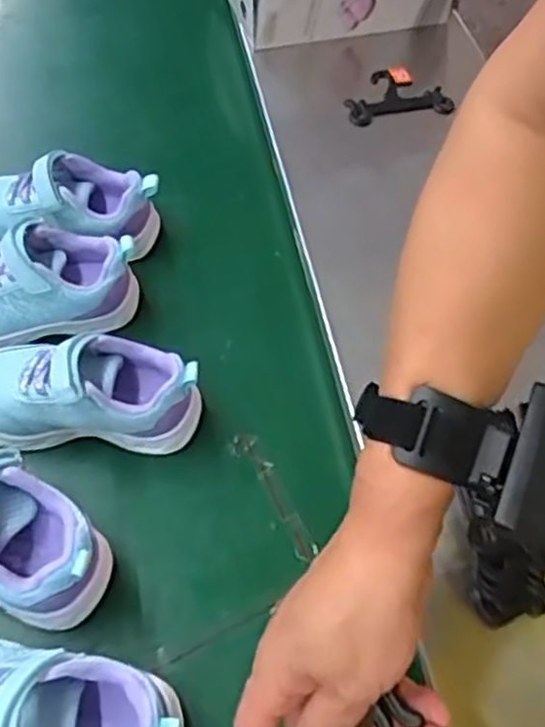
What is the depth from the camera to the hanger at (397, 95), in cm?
70.2
